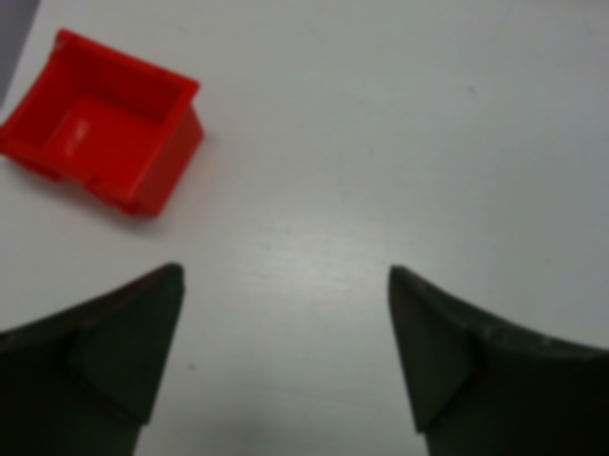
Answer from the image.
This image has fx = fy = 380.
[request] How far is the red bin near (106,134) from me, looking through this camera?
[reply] Around 38.9 cm
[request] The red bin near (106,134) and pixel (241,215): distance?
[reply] Around 17.0 cm
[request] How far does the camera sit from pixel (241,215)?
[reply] Around 36.9 cm
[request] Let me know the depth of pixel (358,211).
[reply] Around 37.2 cm
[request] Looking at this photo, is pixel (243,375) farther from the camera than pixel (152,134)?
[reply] No
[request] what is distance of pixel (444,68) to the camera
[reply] Around 41.9 cm
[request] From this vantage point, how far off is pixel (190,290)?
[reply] Around 34.9 cm
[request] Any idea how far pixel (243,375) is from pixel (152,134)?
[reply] Around 25.8 cm
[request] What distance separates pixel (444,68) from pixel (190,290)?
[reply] Around 36.5 cm
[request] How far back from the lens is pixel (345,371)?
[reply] Around 33.2 cm
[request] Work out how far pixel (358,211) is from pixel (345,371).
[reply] Around 15.2 cm
